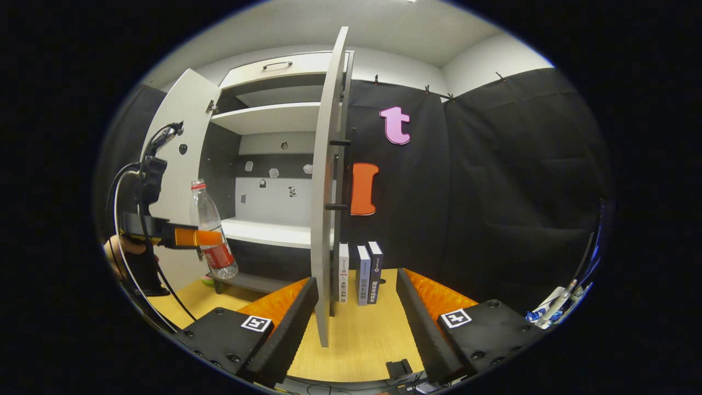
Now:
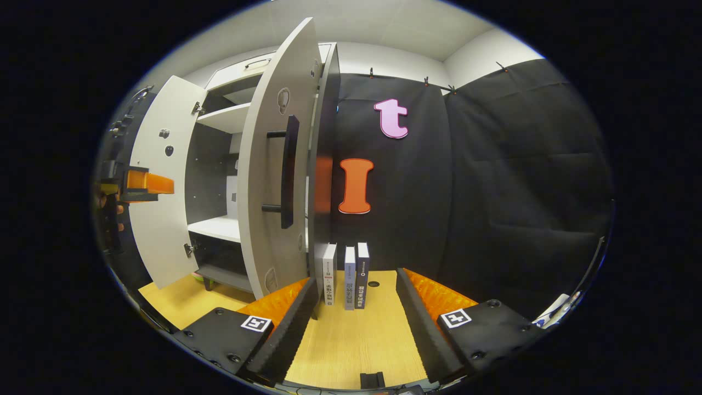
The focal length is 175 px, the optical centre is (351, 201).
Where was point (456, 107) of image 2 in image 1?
[454, 114]
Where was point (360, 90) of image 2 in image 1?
[366, 97]
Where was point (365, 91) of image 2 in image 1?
[371, 98]
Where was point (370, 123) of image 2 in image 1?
[376, 129]
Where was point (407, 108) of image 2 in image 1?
[409, 115]
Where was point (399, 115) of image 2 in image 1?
[402, 122]
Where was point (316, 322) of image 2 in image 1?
[333, 319]
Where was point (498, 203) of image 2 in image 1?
[493, 204]
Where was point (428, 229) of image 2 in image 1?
[428, 229]
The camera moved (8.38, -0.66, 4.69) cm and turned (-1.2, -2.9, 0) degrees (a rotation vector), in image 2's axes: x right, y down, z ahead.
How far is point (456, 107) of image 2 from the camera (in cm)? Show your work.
In image 1: (454, 114)
Lens distortion: too large to triangulate
Estimated depth ≈ 78.8 cm
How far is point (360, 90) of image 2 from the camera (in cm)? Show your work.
In image 1: (366, 97)
Lens distortion: too large to triangulate
Estimated depth ≈ 83.7 cm
